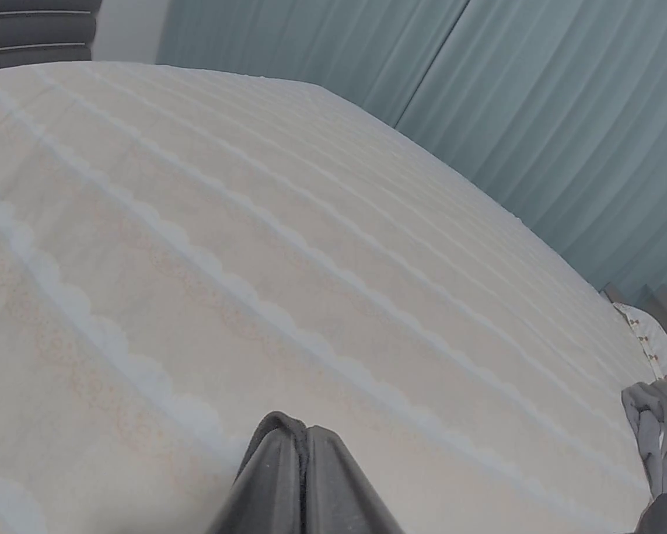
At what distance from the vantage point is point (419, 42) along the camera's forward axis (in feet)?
3.669

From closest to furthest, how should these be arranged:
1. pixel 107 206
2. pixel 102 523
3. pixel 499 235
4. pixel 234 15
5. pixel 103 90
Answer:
pixel 102 523, pixel 107 206, pixel 103 90, pixel 499 235, pixel 234 15

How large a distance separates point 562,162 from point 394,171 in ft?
3.563

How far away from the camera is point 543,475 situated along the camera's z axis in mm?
180

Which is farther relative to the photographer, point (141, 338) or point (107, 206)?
point (107, 206)

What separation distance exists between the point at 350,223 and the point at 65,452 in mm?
283

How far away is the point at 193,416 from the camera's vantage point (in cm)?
11.3

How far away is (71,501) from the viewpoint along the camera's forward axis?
65 millimetres

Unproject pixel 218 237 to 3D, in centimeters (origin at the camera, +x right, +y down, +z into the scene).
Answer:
(-8.0, -2.1, 20.1)

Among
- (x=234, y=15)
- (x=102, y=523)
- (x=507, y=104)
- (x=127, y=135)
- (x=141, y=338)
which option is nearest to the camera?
(x=102, y=523)

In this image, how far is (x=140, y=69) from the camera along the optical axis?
416 millimetres

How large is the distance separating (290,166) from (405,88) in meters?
1.180

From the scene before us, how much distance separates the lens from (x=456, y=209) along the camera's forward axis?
57.6 centimetres

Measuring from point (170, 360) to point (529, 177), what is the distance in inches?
59.22

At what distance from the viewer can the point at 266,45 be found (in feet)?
4.396

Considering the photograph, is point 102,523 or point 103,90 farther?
point 103,90

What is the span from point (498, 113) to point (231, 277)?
4.595ft

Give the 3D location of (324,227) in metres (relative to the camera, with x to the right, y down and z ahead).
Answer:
(-0.008, -0.036, 0.275)

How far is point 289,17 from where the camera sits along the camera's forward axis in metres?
1.237

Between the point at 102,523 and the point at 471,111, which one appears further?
the point at 471,111

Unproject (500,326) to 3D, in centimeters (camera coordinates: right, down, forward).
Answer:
(18.6, 6.4, 31.1)

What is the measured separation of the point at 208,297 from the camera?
0.162m

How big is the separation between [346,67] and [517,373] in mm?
1451
